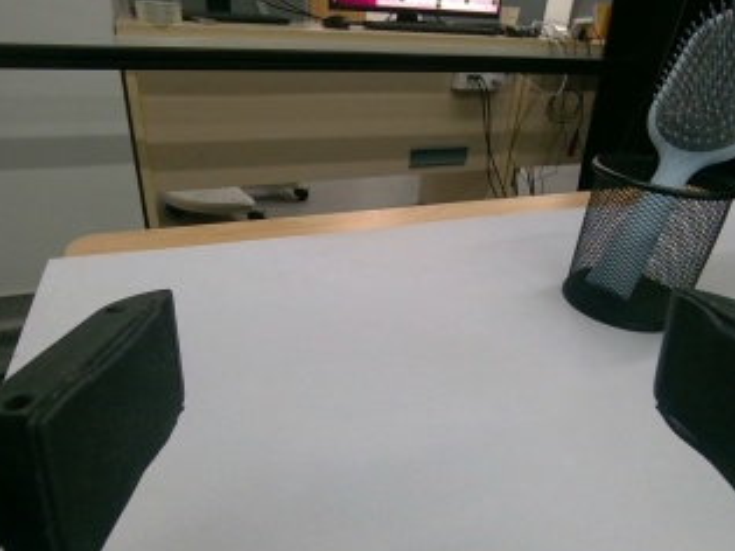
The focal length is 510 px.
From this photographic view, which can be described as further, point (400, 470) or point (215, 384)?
point (215, 384)

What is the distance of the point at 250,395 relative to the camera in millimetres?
260

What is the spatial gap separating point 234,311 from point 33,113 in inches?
44.79

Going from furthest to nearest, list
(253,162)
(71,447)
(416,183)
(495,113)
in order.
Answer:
(416,183)
(495,113)
(253,162)
(71,447)

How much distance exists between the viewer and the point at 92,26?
1.119 meters

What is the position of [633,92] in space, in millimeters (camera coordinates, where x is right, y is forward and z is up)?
(725, 1384, 500)

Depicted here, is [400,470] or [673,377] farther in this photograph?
[400,470]

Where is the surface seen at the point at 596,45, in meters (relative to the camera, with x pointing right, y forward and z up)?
(0.708, 1.572, 0.713)

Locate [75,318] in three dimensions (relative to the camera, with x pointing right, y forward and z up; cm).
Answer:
(-18.1, 31.1, -2.7)

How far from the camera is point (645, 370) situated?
0.299m

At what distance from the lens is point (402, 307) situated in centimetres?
34.7

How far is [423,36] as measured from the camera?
143.7 cm

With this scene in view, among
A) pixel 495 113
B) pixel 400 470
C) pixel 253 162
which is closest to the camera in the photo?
pixel 400 470

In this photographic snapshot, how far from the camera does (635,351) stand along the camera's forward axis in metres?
0.316

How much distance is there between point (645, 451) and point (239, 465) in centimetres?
19.0

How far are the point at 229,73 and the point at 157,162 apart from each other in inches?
11.92

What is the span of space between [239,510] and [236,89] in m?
1.306

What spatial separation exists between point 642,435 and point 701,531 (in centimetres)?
5.2

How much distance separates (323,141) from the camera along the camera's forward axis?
149.8 centimetres

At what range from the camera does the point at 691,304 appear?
0.275 ft

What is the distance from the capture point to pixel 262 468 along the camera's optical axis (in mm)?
219

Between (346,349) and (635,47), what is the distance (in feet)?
4.695

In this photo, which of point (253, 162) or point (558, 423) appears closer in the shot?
point (558, 423)
